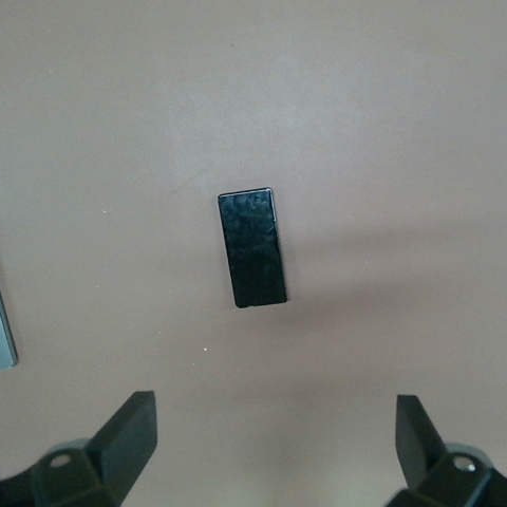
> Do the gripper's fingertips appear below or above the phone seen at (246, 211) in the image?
The gripper's fingertips appear below the phone seen at (246, 211) in the image.
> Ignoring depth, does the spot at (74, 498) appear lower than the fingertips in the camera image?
Yes.
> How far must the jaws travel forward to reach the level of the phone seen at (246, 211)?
That'd be 39.2 centimetres.
